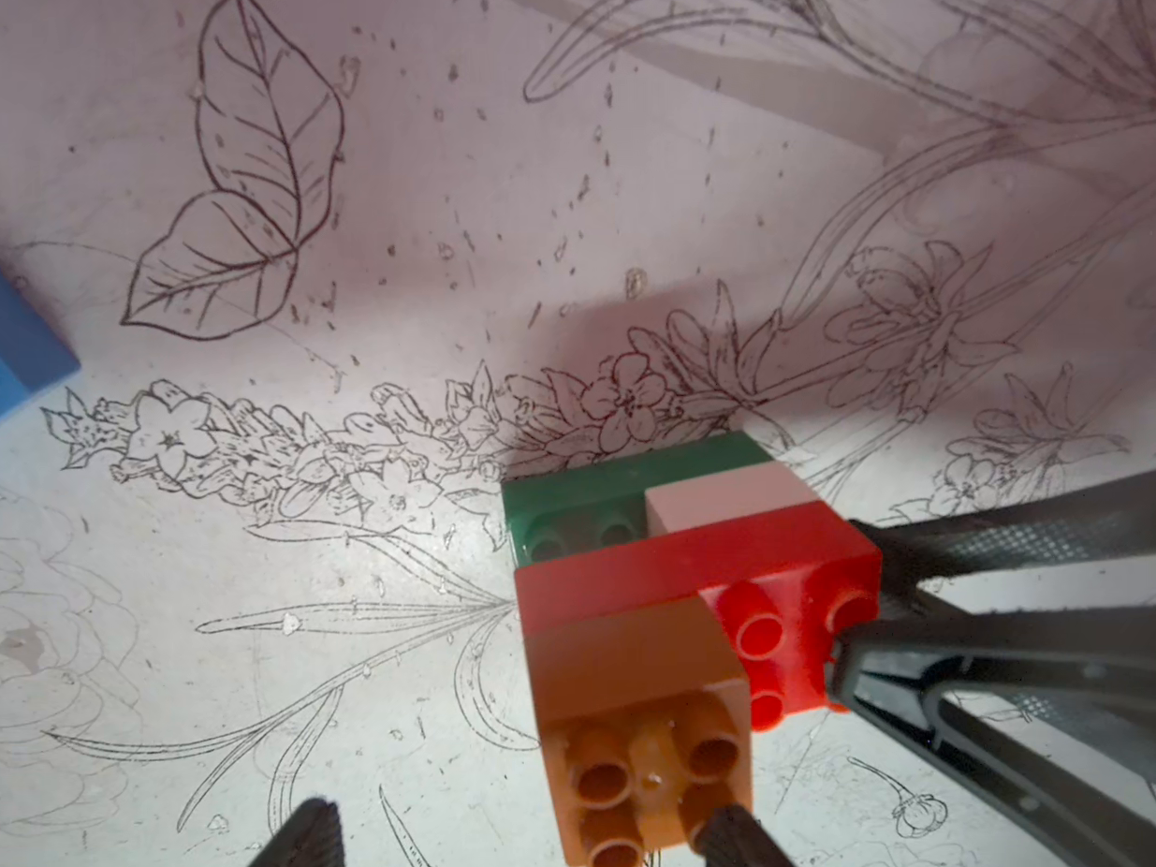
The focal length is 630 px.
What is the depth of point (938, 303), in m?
0.15
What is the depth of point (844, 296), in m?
0.15
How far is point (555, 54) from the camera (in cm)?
12.6
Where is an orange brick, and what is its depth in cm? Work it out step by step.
Position in the image: (641, 690)
Edges: (545, 760), (749, 718)
Size in the image = sqrt((749 - 545)^2 + (760 - 718)^2) = 208 px
Physical size: about 3.1 cm
Distance from the camera = focal length * physical size / size in the image = 630 * 3.1 / 208 = 9.4 cm
